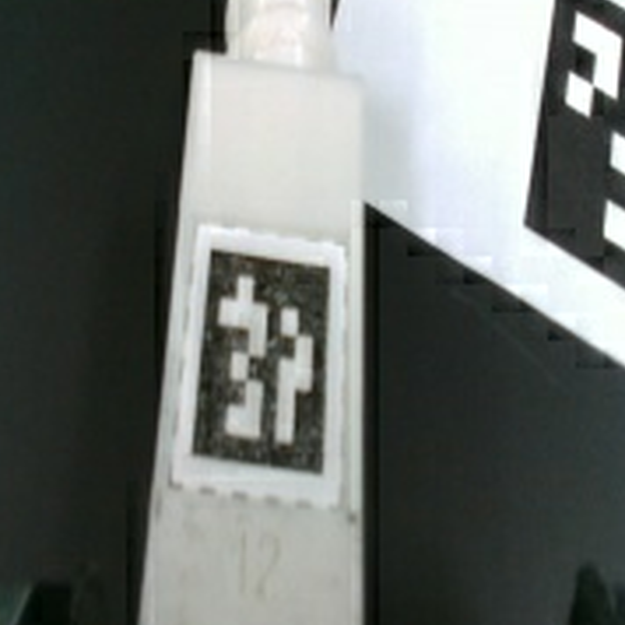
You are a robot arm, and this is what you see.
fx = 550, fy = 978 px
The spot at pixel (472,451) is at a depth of 0.115 metres.
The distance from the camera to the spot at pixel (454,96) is 0.137 metres.
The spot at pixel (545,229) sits 0.130 metres from the camera.
